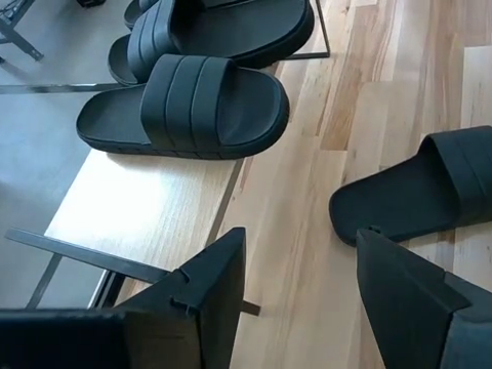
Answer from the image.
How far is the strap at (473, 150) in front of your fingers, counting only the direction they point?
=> The strap at (473, 150): 9.1 in.
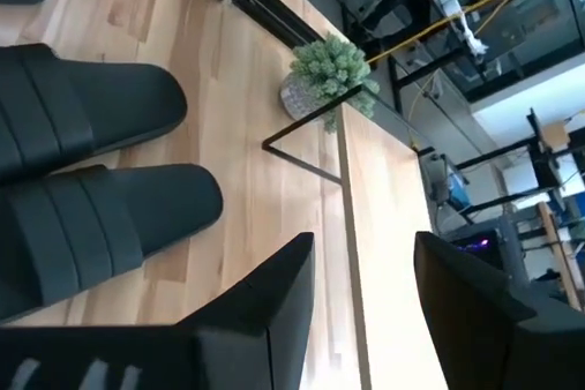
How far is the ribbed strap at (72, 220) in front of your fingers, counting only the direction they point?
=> The ribbed strap at (72, 220): 5.9 in.
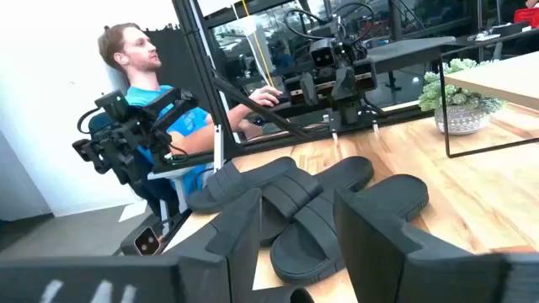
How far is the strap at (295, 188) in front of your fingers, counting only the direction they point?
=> The strap at (295, 188): 10.7 in.
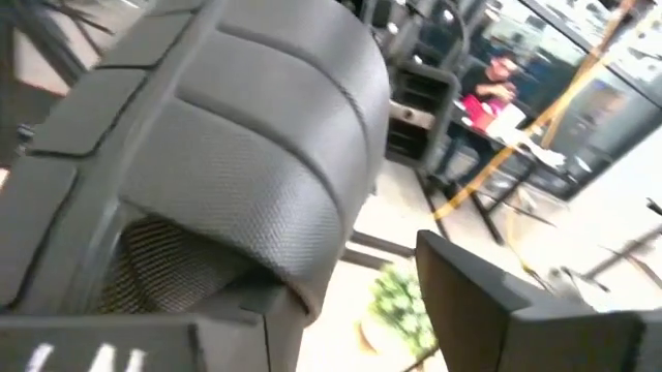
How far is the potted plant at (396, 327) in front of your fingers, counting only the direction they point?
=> The potted plant at (396, 327): 10.1 in.
